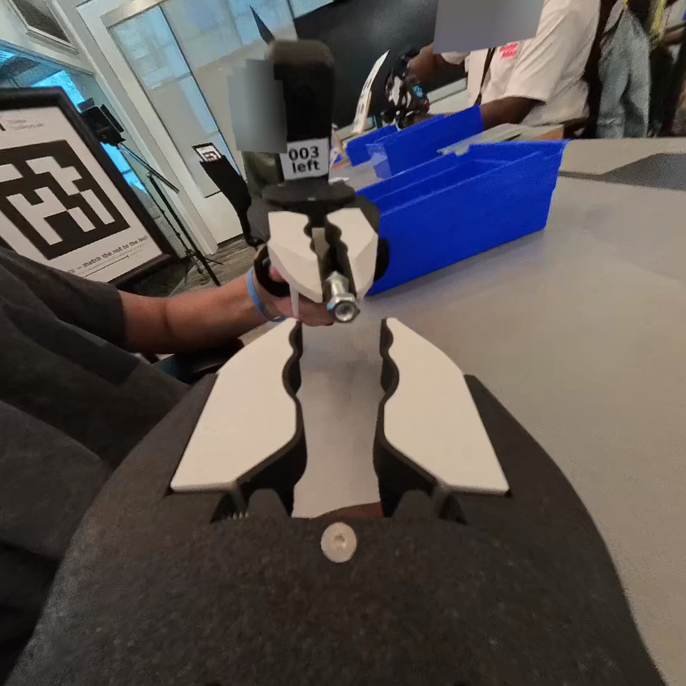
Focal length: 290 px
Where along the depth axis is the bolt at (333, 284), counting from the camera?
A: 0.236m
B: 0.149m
B: 0.149m
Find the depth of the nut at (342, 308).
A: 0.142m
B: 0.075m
A: 0.142m
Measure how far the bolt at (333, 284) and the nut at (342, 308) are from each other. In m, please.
0.016m
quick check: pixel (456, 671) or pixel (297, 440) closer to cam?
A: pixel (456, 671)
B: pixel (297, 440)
A: pixel (456, 671)
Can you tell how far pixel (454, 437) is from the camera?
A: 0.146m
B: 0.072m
B: 0.072m
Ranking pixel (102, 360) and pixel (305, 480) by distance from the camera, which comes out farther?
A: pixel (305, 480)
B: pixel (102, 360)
B: pixel (102, 360)
